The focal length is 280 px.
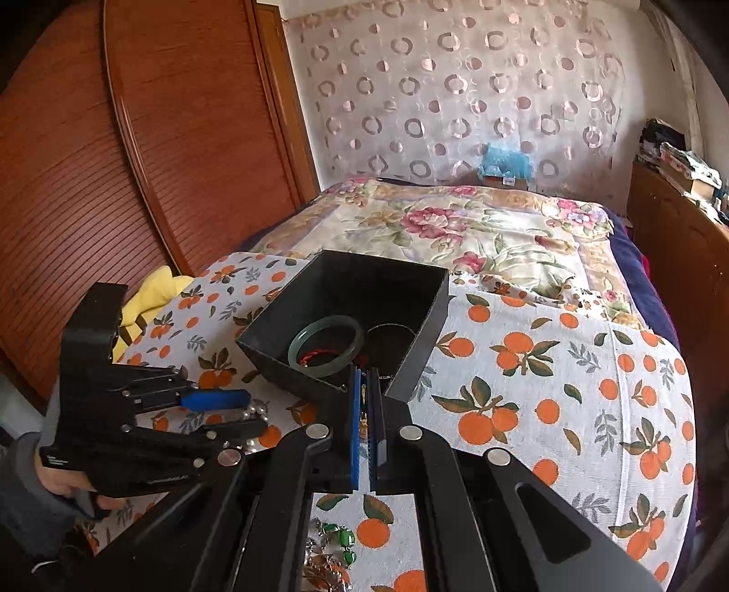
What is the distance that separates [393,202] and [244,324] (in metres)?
1.08

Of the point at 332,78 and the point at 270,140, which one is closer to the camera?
the point at 270,140

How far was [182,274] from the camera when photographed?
845 mm

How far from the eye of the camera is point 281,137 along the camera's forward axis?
1117 millimetres

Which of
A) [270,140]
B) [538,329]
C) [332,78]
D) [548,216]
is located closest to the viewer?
[538,329]

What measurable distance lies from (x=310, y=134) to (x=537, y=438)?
243.2cm

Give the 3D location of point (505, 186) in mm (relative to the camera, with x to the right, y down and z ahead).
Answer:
(876, -741, 1454)

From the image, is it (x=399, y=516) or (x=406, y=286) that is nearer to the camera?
(x=399, y=516)

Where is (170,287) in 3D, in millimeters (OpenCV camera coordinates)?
(-492, -50, 597)

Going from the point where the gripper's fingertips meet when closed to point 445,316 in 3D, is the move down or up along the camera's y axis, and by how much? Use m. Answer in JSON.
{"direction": "up", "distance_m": 0.028}

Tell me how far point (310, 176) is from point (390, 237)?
61.01 inches

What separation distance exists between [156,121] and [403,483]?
108.0 cm

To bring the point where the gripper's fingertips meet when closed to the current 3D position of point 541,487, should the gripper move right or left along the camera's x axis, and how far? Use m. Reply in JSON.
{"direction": "right", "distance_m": 0.044}

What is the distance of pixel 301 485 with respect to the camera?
0.06m

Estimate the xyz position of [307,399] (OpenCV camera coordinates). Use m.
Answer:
(-0.044, 0.073, 0.210)

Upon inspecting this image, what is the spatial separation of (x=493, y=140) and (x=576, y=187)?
2.169 feet

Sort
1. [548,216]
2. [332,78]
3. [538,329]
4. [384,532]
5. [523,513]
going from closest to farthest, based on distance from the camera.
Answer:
1. [523,513]
2. [384,532]
3. [538,329]
4. [548,216]
5. [332,78]

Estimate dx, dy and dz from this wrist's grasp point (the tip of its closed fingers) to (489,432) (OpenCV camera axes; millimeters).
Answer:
(88, 53, 41)

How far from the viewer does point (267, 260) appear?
1.313 ft

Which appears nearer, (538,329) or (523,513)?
(523,513)

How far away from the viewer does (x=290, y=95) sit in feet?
5.48

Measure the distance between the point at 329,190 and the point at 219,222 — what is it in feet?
2.07

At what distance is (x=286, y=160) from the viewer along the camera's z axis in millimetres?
1197

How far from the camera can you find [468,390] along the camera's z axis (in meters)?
0.20

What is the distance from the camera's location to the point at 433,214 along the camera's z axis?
107.5 centimetres

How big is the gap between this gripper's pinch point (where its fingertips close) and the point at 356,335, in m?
0.10

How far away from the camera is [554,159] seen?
4.428 feet
